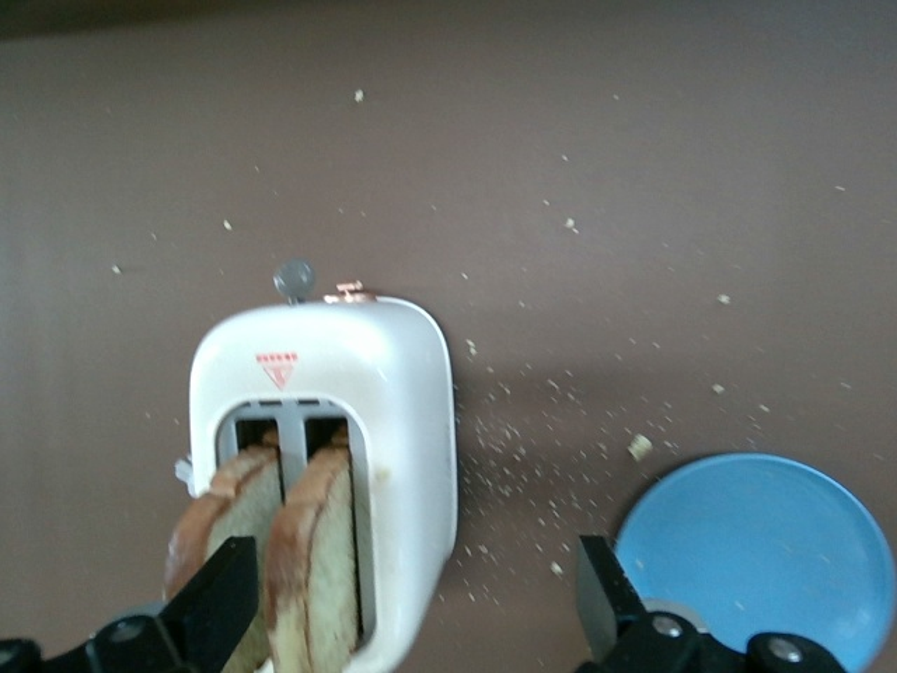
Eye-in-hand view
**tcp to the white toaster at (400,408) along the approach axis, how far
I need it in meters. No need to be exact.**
0.13 meters

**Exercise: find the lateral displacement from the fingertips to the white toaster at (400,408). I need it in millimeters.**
Left: 19 millimeters

